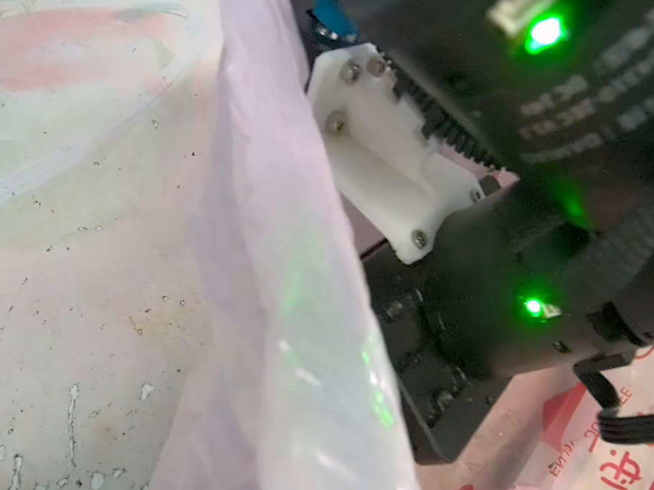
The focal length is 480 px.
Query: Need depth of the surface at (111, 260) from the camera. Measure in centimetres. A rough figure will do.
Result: 33 cm
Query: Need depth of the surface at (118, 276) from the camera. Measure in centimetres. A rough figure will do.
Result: 32 cm
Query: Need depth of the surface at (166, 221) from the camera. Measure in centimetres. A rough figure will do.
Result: 34 cm
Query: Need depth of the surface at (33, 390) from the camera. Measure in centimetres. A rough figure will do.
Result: 28 cm
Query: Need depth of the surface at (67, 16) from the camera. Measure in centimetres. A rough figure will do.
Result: 43 cm
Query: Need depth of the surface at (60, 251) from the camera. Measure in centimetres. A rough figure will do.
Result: 33 cm
